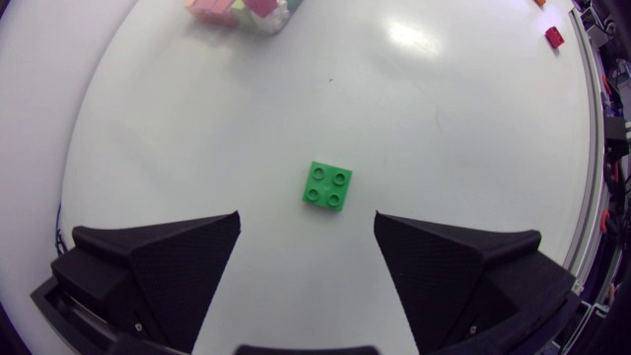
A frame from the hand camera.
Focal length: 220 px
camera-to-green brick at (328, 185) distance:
7 inches
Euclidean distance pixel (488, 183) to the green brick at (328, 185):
6 inches
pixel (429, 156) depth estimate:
7 inches
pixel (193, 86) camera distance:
9 inches
